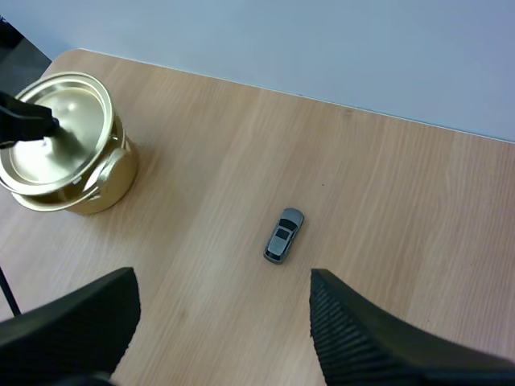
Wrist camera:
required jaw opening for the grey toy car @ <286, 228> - 2 cm.
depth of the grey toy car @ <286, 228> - 36 cm.
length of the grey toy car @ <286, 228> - 7 cm.
